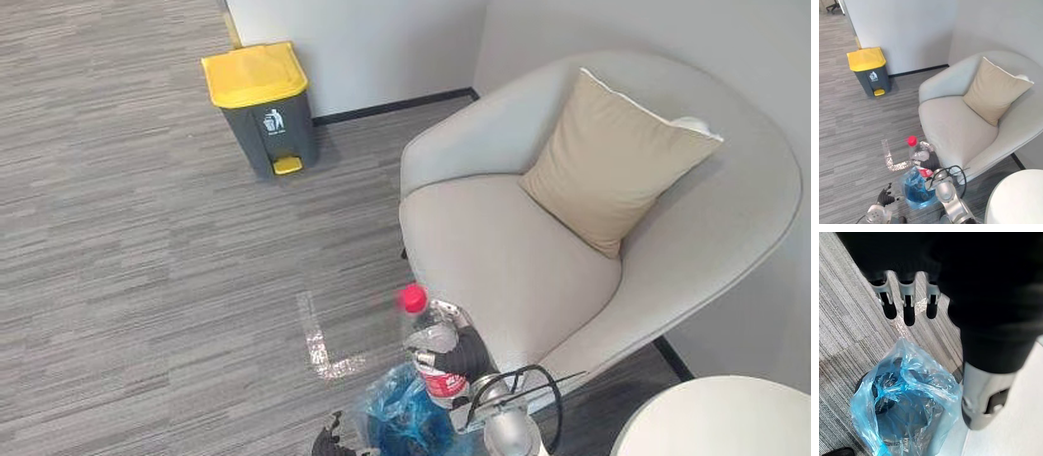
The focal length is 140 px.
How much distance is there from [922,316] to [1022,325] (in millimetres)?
695

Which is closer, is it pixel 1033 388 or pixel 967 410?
pixel 967 410

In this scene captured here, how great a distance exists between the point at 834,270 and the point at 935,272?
641mm

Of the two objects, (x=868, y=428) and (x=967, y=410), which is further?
(x=868, y=428)

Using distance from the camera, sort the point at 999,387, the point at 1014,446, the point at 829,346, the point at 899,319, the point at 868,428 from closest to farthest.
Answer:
the point at 999,387, the point at 868,428, the point at 1014,446, the point at 829,346, the point at 899,319

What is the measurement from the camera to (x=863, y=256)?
0.062 meters

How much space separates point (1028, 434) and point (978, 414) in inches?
16.77

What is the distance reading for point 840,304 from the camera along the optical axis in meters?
0.517

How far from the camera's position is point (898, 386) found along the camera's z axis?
545 mm

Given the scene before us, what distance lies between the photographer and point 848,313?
0.526 meters

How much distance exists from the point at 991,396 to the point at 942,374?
0.276 metres

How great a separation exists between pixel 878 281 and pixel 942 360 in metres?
0.649

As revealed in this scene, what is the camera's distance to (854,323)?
0.532 meters

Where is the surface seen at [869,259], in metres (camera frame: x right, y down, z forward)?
(-0.028, -0.038, 0.064)

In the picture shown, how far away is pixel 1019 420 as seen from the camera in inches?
14.55

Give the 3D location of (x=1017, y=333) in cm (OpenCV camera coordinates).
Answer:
(2.5, -0.3, 4.3)

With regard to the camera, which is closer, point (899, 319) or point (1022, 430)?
point (1022, 430)

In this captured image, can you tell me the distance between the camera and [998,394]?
0.065m

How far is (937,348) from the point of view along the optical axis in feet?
2.422

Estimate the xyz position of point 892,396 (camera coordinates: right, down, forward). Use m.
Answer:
(-0.151, 0.204, 0.540)

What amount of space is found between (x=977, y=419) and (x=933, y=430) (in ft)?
1.130

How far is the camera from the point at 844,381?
488 mm

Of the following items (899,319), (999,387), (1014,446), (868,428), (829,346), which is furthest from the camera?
(899,319)
